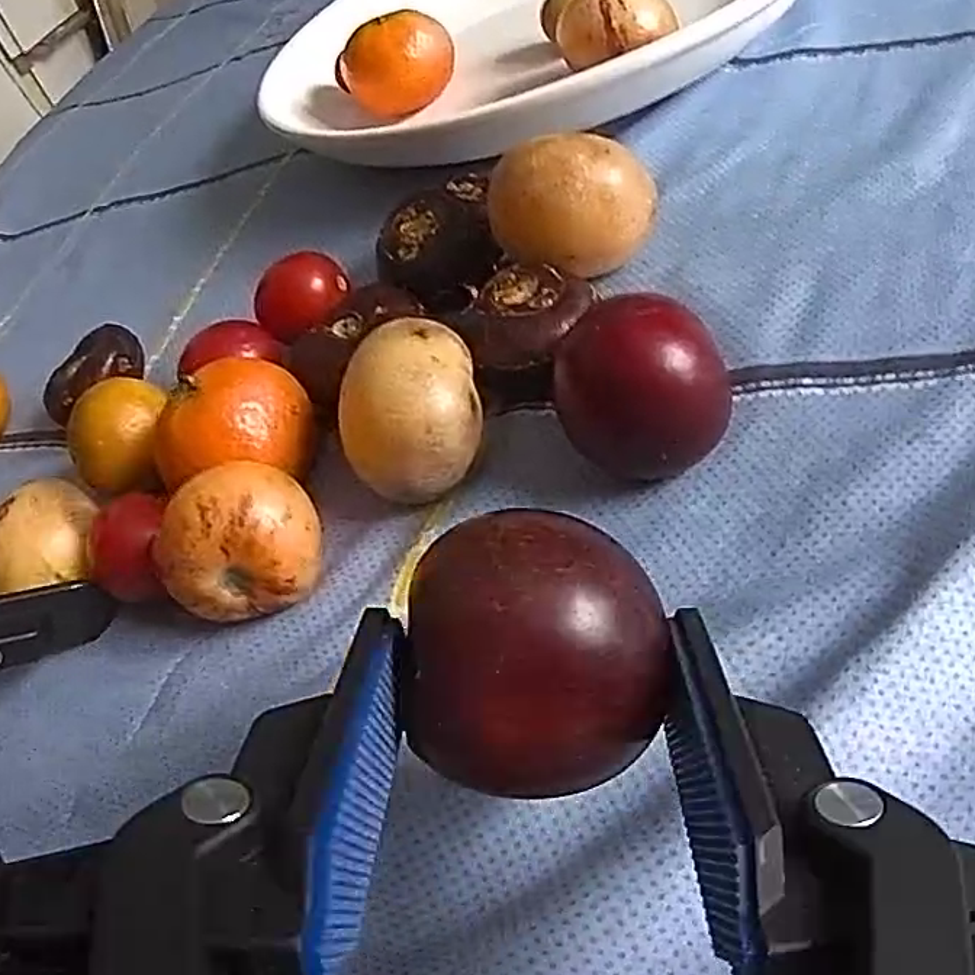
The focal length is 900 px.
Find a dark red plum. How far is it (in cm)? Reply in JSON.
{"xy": [539, 650], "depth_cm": 10.7}
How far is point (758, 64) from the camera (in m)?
0.310
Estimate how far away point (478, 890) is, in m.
0.138
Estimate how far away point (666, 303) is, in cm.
18.7
